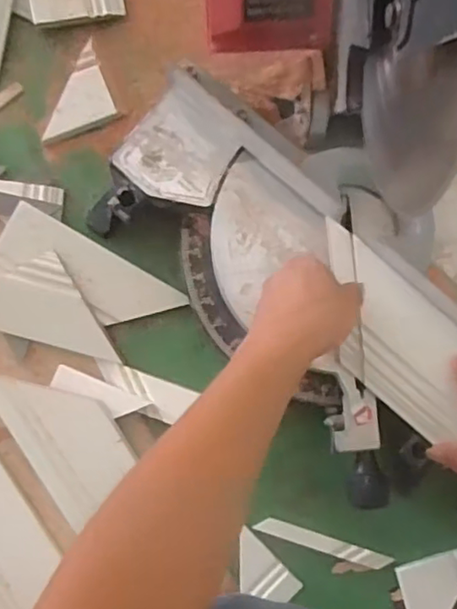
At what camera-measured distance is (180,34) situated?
2.366 ft

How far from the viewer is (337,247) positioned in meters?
0.589

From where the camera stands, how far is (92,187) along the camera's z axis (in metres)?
0.693

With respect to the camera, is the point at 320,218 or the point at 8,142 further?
the point at 8,142

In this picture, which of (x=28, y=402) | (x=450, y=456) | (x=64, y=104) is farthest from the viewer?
(x=64, y=104)

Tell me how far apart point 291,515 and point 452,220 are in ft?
1.109

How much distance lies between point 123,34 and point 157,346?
0.350 m

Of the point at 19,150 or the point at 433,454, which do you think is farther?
the point at 19,150

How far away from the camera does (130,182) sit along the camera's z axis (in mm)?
611

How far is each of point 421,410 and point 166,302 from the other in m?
0.278

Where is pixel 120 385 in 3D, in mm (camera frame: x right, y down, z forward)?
(-114, 86, 647)

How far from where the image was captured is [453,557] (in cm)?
63.2

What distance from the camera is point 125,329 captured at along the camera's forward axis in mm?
656

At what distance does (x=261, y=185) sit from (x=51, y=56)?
289 millimetres

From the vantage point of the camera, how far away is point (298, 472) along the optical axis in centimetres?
63.6

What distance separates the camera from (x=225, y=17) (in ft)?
1.773

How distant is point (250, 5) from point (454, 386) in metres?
0.376

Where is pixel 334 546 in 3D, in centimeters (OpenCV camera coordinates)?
(11.1, 25.3, 62.9)

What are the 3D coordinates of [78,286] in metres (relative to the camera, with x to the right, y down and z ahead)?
(-0.156, -0.017, 0.643)

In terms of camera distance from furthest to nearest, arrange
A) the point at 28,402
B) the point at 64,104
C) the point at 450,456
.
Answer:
the point at 64,104 → the point at 28,402 → the point at 450,456

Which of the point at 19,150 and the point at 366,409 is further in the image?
the point at 19,150

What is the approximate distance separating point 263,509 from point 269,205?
312 mm

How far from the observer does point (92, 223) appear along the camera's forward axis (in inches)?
26.55
